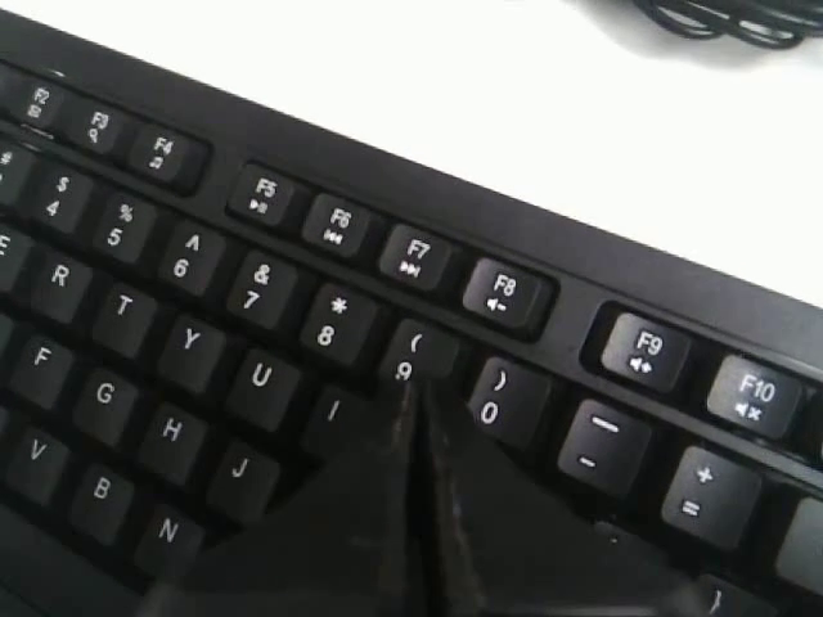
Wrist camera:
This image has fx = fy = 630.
Q: Along the approach vector, what's the offset from the TCP to the keyboard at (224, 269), in mm?
A: 34
Q: Is the gripper more to the left than the keyboard is? Reply YES or NO.
A: NO.
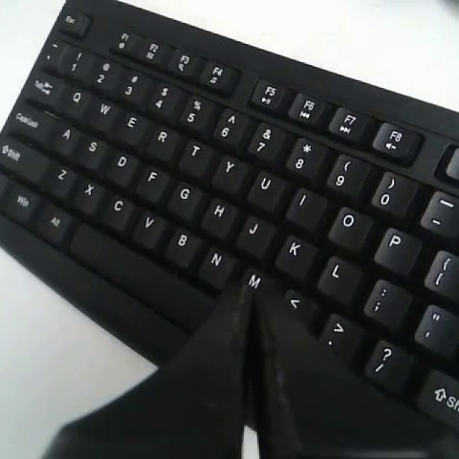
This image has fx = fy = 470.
Q: Along the approach vector, what's the offset from the TCP to the keyboard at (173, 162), in mm?
A: 112
Q: Is the gripper more to the left than the keyboard is? Reply YES or NO.
A: NO.
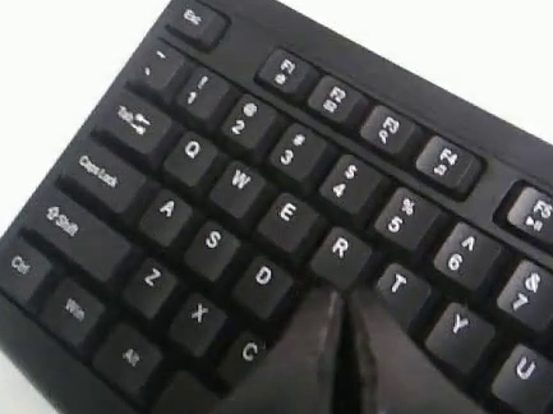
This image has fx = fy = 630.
Q: Along the approach vector, what's the offset from the TCP to the keyboard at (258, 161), in mm?
A: 81
Q: Is the gripper more to the left than the keyboard is? Reply YES or NO.
A: NO.
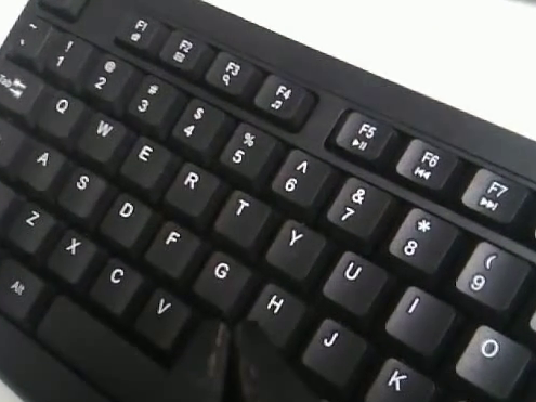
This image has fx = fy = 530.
Q: Along the approach vector, what's the offset from the TCP to the keyboard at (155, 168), in mm?
A: 69
Q: Is the gripper more to the left than the keyboard is? Reply YES or NO.
A: NO.
